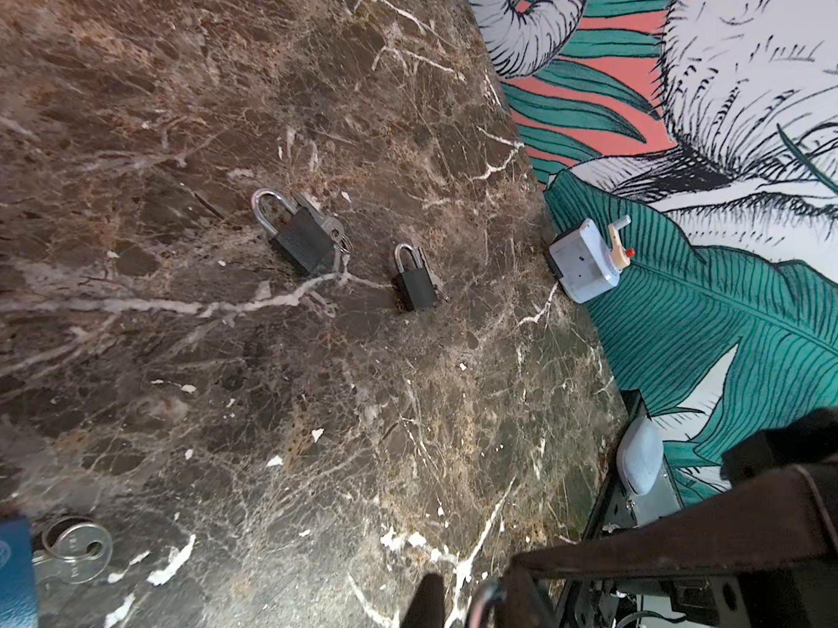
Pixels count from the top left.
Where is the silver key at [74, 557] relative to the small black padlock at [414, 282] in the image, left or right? left
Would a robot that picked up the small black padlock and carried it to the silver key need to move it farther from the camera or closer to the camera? closer
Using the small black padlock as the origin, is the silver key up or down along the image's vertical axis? down
